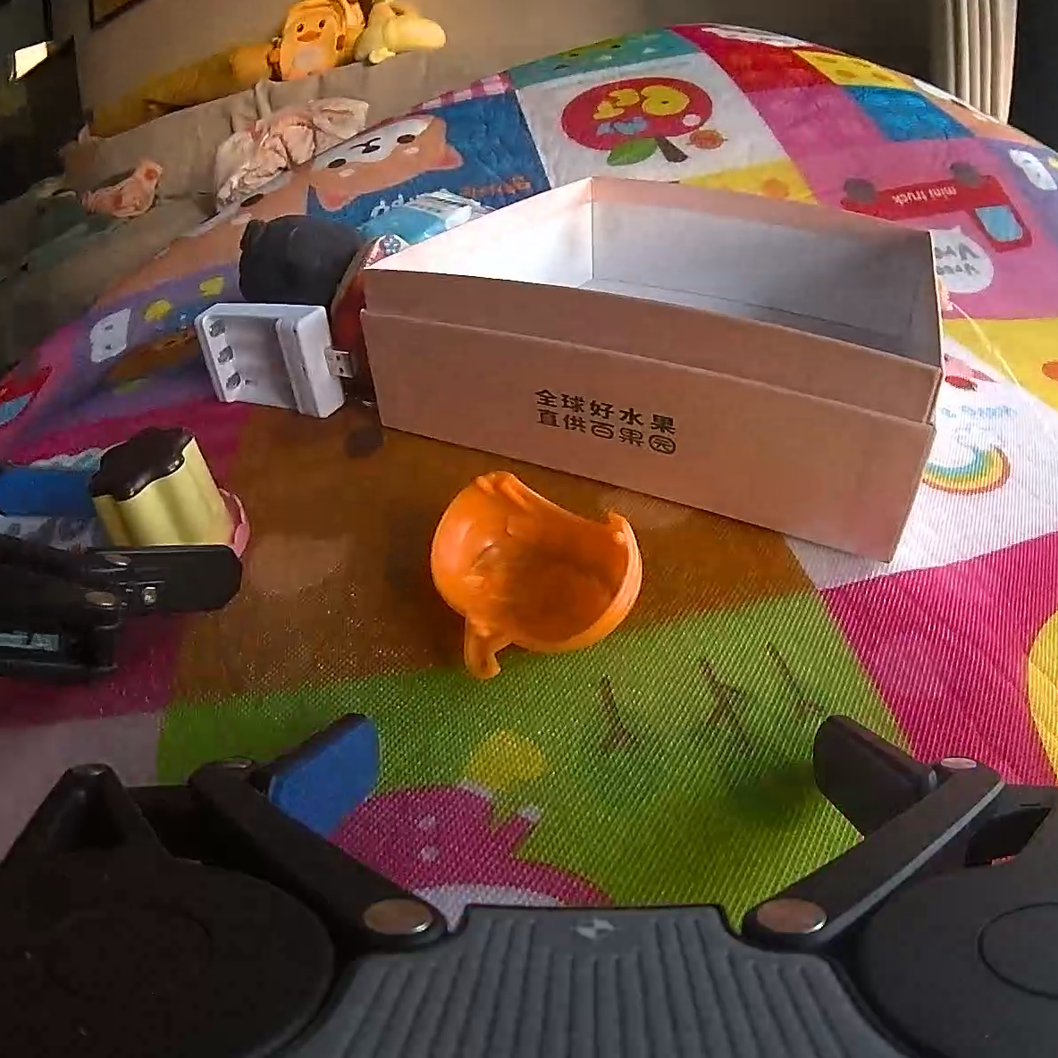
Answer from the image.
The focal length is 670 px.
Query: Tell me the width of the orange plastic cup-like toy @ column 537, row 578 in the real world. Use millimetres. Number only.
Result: 52
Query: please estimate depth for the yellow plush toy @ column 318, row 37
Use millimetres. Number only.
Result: 1129
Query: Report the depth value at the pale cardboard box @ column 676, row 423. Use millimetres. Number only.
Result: 199
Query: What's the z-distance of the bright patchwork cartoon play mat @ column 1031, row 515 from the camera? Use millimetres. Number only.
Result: 212
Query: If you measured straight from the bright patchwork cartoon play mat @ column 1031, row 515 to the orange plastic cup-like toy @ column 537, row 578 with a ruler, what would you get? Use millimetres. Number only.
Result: 184
